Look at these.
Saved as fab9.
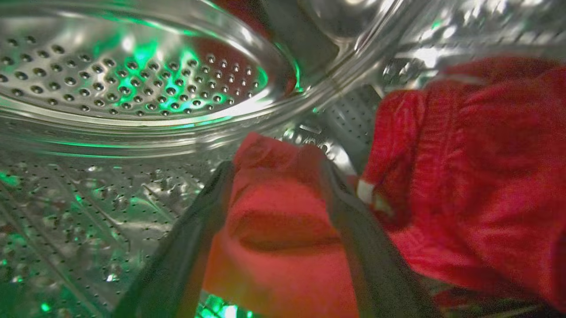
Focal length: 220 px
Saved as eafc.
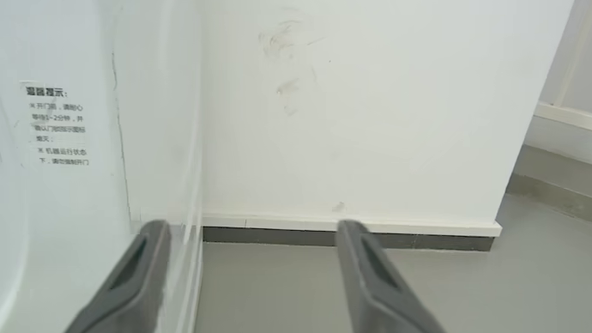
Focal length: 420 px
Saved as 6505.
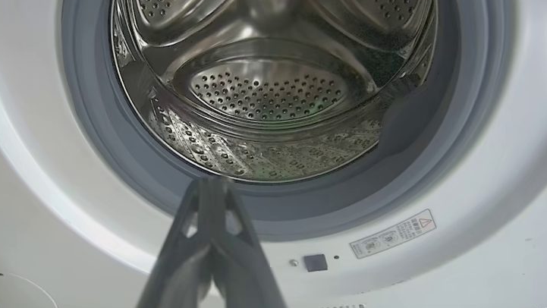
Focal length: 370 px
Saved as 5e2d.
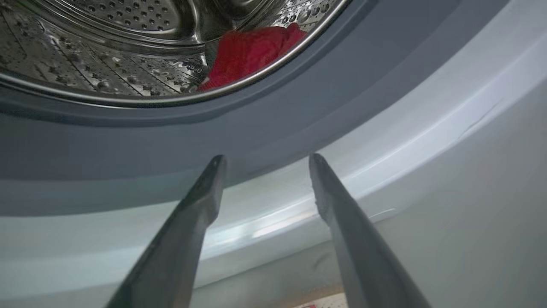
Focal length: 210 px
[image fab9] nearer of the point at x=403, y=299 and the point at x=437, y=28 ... the point at x=403, y=299
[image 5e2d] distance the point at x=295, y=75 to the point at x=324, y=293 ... 25.1 centimetres
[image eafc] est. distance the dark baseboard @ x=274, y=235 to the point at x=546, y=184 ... 84.3 centimetres
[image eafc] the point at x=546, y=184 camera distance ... 131.5 centimetres
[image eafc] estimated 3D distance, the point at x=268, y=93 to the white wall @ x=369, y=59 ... 20.7 centimetres
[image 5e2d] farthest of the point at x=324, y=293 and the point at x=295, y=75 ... the point at x=324, y=293
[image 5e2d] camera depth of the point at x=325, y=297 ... 25.1 centimetres
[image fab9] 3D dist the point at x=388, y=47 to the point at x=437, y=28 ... 5.2 centimetres
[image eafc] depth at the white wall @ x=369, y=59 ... 87.3 centimetres
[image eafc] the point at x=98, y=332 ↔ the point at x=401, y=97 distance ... 88.7 centimetres
